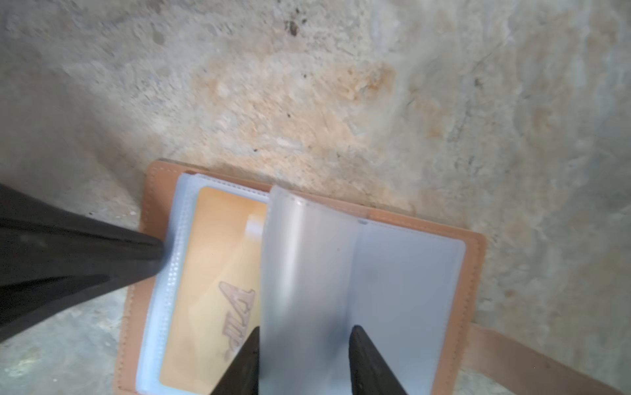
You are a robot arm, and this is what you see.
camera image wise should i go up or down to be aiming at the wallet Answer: Up
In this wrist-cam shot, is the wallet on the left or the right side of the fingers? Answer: Right
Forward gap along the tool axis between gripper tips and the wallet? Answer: 1.0 in
